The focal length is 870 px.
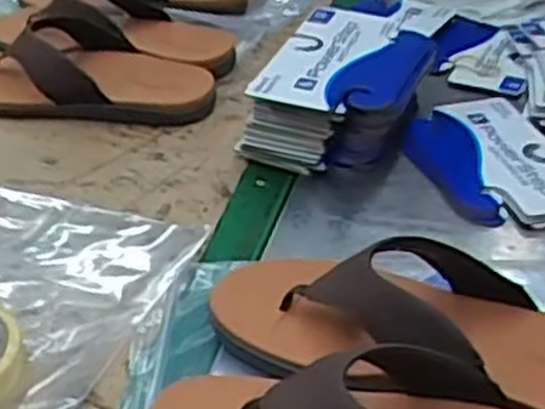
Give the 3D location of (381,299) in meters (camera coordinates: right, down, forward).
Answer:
(0.065, 0.056, 0.512)

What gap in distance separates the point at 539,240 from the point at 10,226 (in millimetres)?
416

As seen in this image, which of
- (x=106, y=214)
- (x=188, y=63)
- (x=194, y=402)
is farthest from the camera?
(x=188, y=63)

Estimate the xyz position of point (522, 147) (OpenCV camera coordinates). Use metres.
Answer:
(0.217, -0.049, 0.748)

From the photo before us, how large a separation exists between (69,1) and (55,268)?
375mm

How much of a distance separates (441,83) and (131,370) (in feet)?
1.503

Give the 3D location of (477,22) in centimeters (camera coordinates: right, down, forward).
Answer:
(23.3, -20.7, 98.2)

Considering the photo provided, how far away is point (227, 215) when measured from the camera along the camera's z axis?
2.309ft

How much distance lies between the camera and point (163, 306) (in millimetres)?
600

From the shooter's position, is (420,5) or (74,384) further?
(420,5)

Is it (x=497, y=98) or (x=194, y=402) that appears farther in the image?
(x=497, y=98)

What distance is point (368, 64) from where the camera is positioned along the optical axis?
745 mm

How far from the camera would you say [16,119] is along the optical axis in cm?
84.1

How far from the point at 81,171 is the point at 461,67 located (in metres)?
0.403

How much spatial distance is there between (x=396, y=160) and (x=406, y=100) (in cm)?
5.4

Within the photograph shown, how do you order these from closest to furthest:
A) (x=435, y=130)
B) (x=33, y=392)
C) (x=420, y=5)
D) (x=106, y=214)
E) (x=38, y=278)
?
(x=33, y=392)
(x=38, y=278)
(x=106, y=214)
(x=435, y=130)
(x=420, y=5)

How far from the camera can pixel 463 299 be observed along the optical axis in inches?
21.94

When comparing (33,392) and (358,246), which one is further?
(358,246)

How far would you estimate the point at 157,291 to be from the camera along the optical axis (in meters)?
0.616

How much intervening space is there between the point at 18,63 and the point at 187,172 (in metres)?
0.237

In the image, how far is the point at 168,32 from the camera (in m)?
0.931

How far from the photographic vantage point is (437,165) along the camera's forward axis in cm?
73.6

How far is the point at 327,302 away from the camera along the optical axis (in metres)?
0.542
